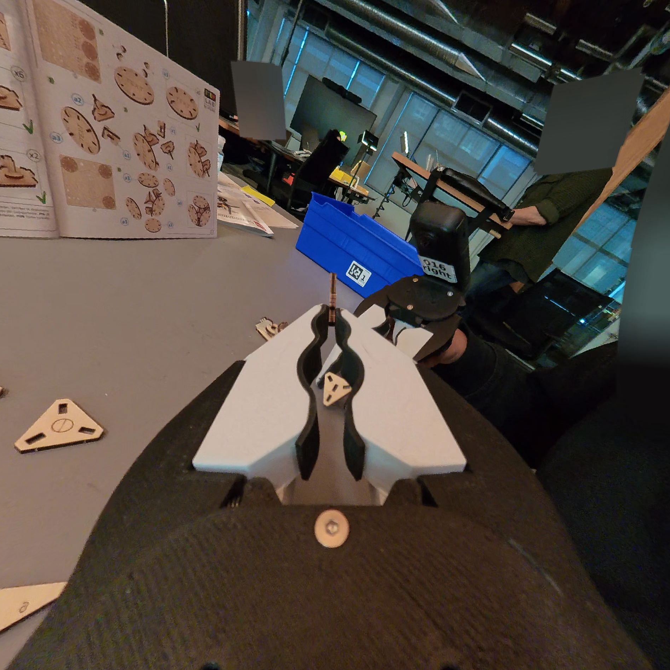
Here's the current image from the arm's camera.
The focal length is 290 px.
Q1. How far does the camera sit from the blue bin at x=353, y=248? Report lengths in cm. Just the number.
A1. 49.2

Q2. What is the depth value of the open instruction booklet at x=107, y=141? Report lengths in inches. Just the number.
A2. 9.9

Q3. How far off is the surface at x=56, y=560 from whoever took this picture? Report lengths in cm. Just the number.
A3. 10.8

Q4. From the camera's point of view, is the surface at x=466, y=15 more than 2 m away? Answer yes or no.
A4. Yes.

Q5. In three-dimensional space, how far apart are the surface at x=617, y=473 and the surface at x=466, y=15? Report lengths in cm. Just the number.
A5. 533.4

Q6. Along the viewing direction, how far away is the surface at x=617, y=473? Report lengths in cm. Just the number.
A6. 22.5

